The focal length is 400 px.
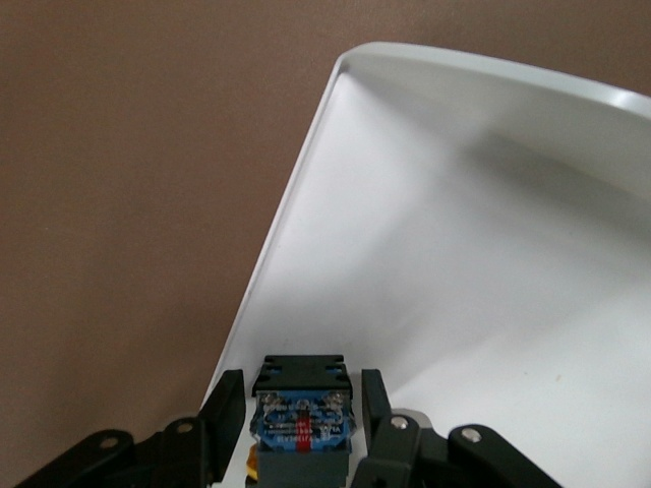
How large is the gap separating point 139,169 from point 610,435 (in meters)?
0.268

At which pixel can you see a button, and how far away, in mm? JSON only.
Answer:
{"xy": [298, 391], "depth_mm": 137}

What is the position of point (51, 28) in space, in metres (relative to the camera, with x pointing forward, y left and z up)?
(0.210, 0.149, 0.117)

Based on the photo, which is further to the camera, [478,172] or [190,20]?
[190,20]

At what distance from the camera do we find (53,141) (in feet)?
0.721

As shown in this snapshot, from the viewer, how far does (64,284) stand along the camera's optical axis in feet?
0.763

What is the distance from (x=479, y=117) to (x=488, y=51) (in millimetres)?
103

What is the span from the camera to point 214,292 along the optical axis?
0.236m

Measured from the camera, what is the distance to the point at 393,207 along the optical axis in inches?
6.02

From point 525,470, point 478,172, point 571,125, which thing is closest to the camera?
point 525,470

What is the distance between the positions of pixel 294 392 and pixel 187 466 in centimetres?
5.1

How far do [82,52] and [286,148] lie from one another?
0.399 ft

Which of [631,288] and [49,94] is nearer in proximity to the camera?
[631,288]

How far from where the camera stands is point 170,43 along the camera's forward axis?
213 millimetres

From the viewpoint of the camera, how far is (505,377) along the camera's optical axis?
0.165 m

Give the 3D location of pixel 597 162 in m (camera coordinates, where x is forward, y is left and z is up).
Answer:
(0.141, -0.098, 0.030)

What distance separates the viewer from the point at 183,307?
0.776 ft

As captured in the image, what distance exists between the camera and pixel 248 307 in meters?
0.158
